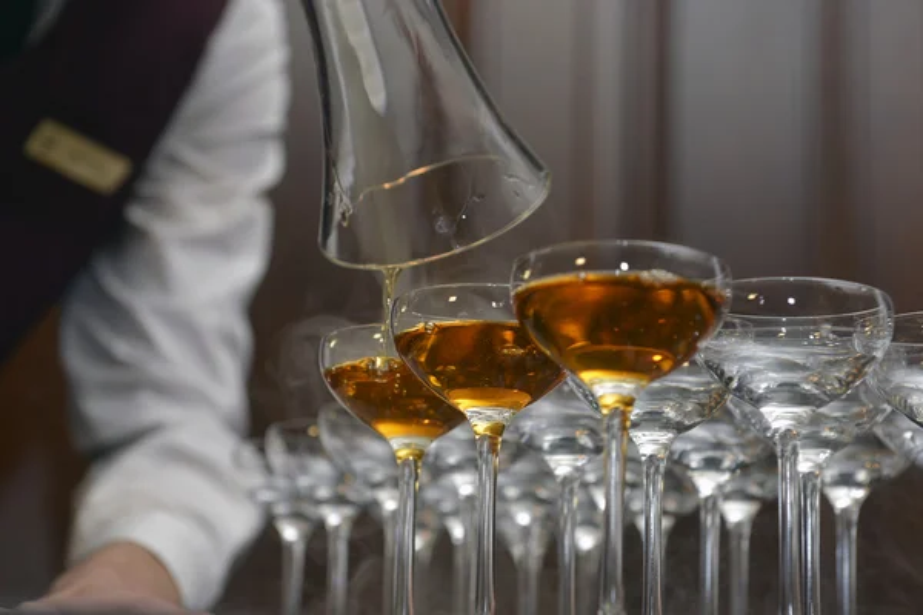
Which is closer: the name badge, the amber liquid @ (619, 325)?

the amber liquid

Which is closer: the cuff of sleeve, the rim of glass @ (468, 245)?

the rim of glass

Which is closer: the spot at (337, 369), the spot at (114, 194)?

the spot at (337, 369)

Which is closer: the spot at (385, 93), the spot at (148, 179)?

the spot at (385, 93)

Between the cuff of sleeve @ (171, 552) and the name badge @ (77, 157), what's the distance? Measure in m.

about 0.285 meters

